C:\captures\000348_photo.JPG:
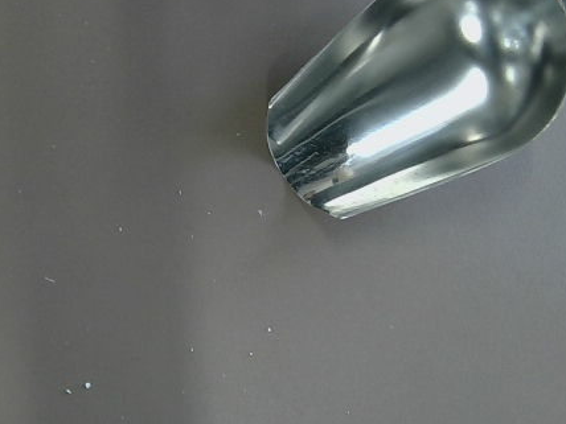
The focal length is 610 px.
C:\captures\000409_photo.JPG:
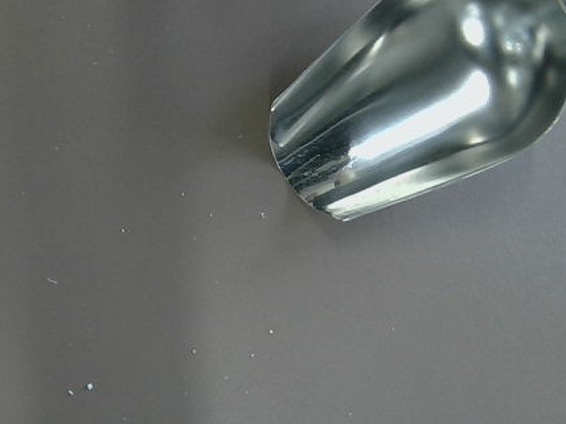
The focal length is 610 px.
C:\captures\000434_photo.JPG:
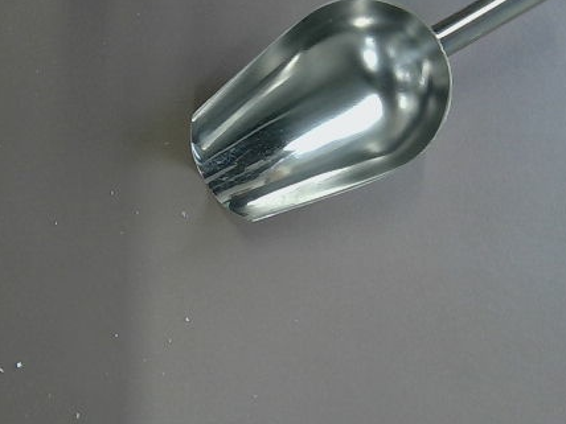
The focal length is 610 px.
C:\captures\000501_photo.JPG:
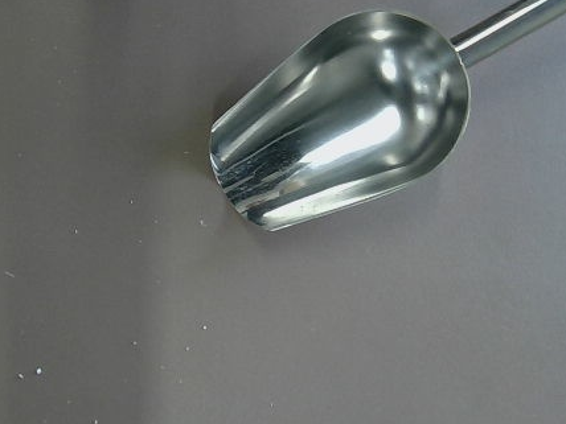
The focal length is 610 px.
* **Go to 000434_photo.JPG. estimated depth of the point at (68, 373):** 355 mm
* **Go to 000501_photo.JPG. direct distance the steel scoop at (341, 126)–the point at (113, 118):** 135 mm
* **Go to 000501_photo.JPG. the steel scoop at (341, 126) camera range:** 337 mm
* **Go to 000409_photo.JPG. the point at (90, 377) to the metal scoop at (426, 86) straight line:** 229 mm
